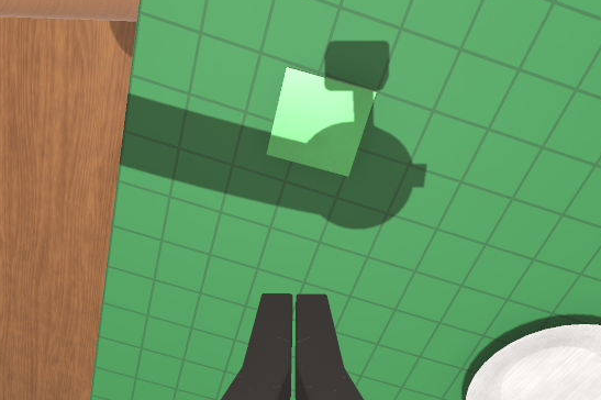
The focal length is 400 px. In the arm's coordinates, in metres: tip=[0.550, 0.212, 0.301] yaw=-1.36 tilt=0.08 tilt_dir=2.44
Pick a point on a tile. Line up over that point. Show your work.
Tile: at (320, 121)
Spot straight below the gripper: (315, 129)
Offset right in the image ≈ 0.004 m
Offset up in the image ≈ 0.007 m
Image right, in the arm's axes = (cos(yaw), sin(yaw)) = (cos(-1.36), sin(-1.36)) = (0.209, -0.978)
Image up, in the arm's axes = (-sin(yaw), cos(yaw)) = (0.978, 0.209)
Move = offset right × image right + offset up × image up = 0.004 × (0.209, -0.978) + 0.007 × (0.978, 0.209) = (0.008, -0.002) m
Target = tip + move = (0.550, 0.212) + (0.008, -0.002) = (0.558, 0.210) m
Distance to move = √(0.008² + (-0.002)²) = 0.008 m
Lined up before moving (within 0.02 m)? 0.008 < 0.02, so yes
